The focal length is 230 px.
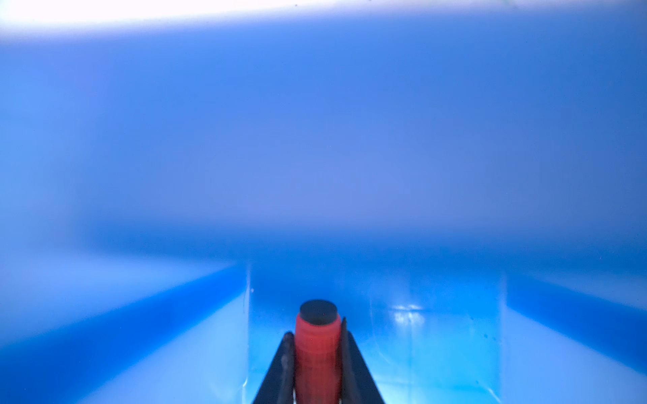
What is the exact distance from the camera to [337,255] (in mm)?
118

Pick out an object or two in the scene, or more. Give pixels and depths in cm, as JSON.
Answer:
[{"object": "screwdriver", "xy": [317, 349], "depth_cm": 7.8}]

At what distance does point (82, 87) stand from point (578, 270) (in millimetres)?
281

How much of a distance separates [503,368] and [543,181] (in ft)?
0.282

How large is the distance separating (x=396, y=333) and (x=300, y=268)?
5.7 cm

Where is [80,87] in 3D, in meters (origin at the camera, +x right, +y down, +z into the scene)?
(-0.141, -0.070, 0.135)

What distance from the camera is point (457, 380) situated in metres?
0.110

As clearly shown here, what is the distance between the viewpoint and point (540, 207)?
10.8 centimetres

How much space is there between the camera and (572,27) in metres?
0.108

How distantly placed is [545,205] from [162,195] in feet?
0.651

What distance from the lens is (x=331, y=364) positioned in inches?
3.13

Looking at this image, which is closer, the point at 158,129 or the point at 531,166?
the point at 531,166

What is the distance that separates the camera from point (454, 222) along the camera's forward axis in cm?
11.2

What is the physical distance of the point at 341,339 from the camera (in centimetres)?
8.4

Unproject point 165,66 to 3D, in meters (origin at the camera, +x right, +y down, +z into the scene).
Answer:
(-0.087, -0.078, 0.130)

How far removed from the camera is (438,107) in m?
0.114
